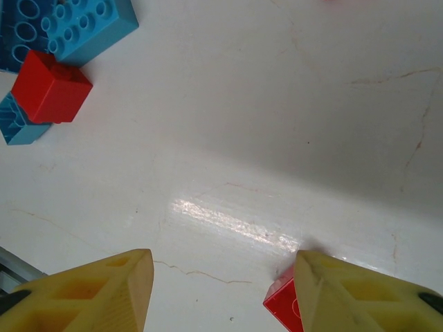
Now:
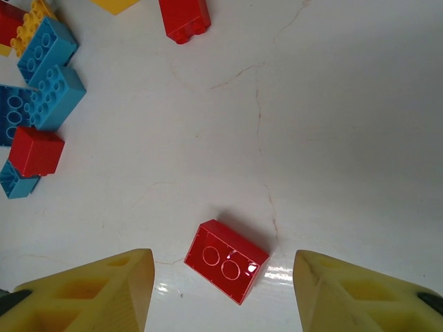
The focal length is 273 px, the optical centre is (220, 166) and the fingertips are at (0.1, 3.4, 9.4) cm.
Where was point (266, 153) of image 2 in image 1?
[411, 196]
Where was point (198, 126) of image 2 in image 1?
[314, 128]
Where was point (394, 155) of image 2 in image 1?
out of view
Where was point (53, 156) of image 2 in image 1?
[74, 101]
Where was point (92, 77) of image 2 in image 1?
[154, 8]
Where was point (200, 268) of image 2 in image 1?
[282, 315]
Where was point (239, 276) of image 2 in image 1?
out of view
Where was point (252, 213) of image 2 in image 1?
[362, 262]
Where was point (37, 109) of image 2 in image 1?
[61, 32]
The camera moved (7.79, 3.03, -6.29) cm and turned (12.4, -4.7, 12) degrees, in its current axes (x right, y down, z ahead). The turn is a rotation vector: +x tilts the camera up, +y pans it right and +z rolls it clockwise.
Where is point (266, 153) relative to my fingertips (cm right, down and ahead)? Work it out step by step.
Match in image 1: (411, 196)
Lens distortion: small
Corrected for the turn = (411, 196) rotated by (-12.4, 4.7, -12) degrees = (463, 214)
Parallax in x = 463 - 266 = 197 px
Pixels from centre = 463 - 220 = 243 px
Depth = (focal length * move right - pixels from centre * move ahead) / parallax = (273 * 7.79 - 243 * (-6.29)) / 197 = (2126.67 - (-1528.47)) / 197 = 3655.14 / 197 = 18.6 cm
Right of the camera = (x - centre x) * depth / focal length = (266 - 220) * 18.6 / 273 = 3.1 cm
Down from the camera = (y - centre y) * depth / focal length = (153 - 166) * 18.6 / 273 = -0.9 cm
From the fingertips = (right, down, depth) - fingertips = (3.1, -0.9, 18.6) - (0.1, 3.4, 9.4) = (3.0, -4.3, 9.2) cm
Between the fingers? no
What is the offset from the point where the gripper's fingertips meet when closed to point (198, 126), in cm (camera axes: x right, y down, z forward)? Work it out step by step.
Match in image 1: (314, 128)
Lens distortion: small
Corrected for the turn = (314, 128) rotated by (-12.4, 4.7, -12) degrees = (334, 165)
Parallax in x = 334 - 198 = 136 px
Pixels from centre = 334 - 220 = 114 px
Depth = (focal length * move right - pixels from centre * move ahead) / parallax = (273 * 7.79 - 114 * (-6.29)) / 136 = (2126.67 - (-717.06)) / 136 = 2843.73 / 136 = 20.9 cm
Right of the camera = (x - centre x) * depth / focal length = (198 - 220) * 20.9 / 273 = -1.7 cm
Down from the camera = (y - centre y) * depth / focal length = (126 - 166) * 20.9 / 273 = -3.1 cm
From the fingertips = (right, down, depth) - fingertips = (-1.7, -3.1, 20.9) - (0.1, 3.4, 9.4) = (-1.8, -6.5, 11.5) cm
Between the fingers? no
